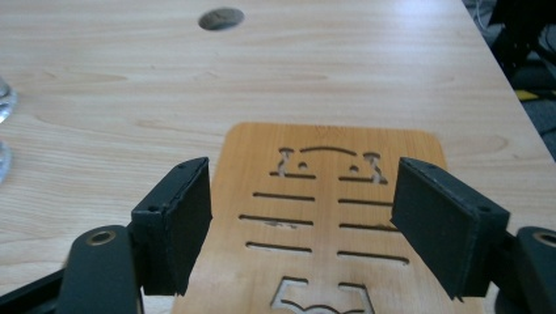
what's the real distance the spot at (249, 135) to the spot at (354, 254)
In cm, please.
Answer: Around 10.3 centimeters.
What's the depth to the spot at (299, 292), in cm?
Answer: Around 13.6 centimeters.
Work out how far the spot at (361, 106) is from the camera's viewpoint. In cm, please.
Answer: Around 20.9 centimeters.
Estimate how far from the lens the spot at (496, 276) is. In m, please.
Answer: Around 0.064 meters.
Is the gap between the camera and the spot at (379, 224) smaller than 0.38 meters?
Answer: Yes.
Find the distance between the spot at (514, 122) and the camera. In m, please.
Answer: Around 0.190 meters.
